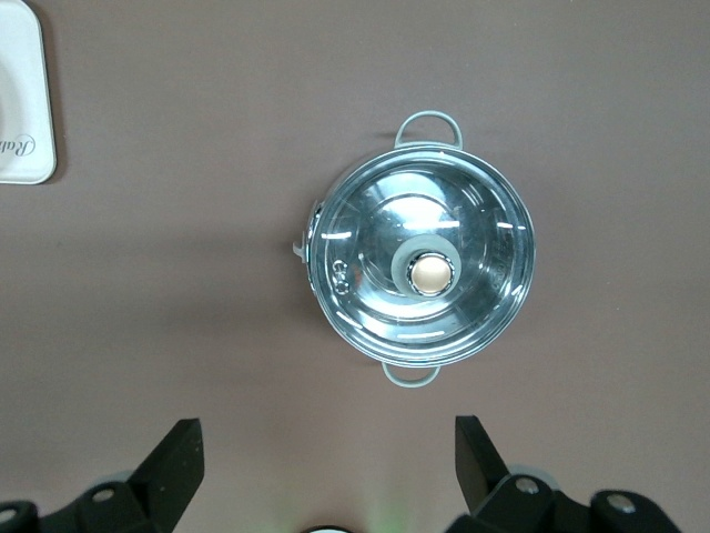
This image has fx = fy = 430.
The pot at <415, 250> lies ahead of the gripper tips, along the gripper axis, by 10 inches.
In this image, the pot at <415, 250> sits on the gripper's right.
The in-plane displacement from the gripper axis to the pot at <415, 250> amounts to 3 inches to the right and 2 inches up.
